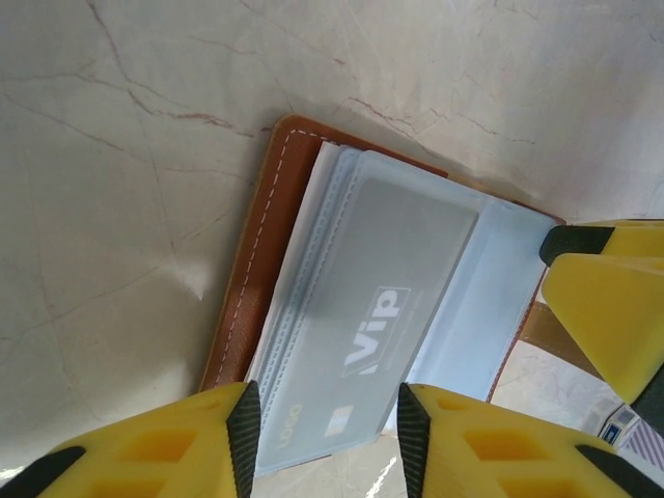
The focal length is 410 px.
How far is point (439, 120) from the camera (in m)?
0.116
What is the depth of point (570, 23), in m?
0.133
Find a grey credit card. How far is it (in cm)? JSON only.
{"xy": [395, 241], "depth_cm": 11.0}
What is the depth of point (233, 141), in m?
0.084
